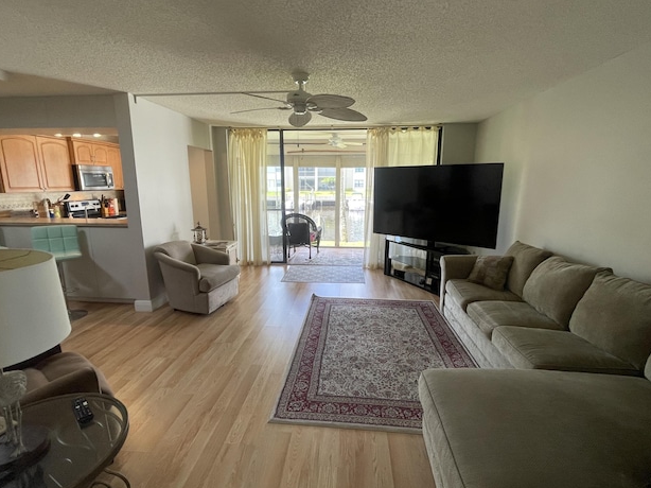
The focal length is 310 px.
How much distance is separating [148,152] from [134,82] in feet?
3.02

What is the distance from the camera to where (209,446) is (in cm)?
180

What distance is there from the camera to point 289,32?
1.93 metres

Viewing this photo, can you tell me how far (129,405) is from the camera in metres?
2.12

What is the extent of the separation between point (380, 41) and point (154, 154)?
2.96 meters

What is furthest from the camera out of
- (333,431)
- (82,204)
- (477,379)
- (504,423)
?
(82,204)

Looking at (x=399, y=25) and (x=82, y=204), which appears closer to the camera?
(x=399, y=25)

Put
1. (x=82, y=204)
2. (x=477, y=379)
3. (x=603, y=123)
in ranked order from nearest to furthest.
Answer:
(x=477, y=379)
(x=603, y=123)
(x=82, y=204)

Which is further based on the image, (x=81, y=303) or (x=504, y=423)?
(x=81, y=303)

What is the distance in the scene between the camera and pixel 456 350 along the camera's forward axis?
2800mm

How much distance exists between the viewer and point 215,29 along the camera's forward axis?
6.18 ft

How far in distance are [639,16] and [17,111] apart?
5398 mm

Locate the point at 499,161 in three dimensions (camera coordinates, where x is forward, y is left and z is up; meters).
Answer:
(4.18, -2.35, 1.11)

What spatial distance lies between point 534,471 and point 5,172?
6.00m

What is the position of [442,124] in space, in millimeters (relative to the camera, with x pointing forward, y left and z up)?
(4979, -1879, 1916)

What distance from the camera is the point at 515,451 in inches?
45.3

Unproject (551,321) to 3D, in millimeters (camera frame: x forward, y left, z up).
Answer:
(2290, -1674, -576)

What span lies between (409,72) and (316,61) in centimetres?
83

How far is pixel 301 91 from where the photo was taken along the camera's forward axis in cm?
254

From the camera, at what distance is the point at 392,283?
4729 millimetres

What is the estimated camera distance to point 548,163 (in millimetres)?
3140

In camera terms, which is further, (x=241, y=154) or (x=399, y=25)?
(x=241, y=154)

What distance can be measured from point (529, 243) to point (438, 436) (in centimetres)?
290
